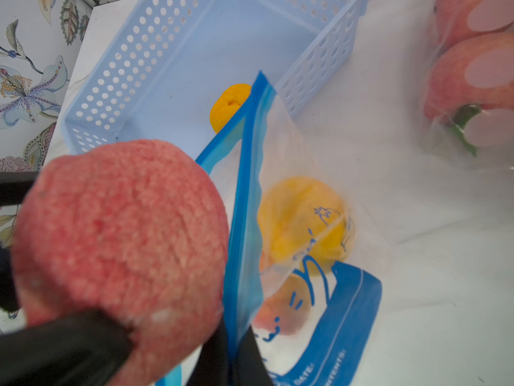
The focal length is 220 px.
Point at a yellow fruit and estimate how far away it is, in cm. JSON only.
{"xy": [234, 97], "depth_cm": 22.7}
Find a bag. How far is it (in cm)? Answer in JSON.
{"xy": [482, 90], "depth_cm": 14.6}
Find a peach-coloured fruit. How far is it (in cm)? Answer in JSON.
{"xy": [478, 65], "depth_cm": 14.7}
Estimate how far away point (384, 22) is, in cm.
22.6
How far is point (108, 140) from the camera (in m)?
0.369
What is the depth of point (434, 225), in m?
0.183
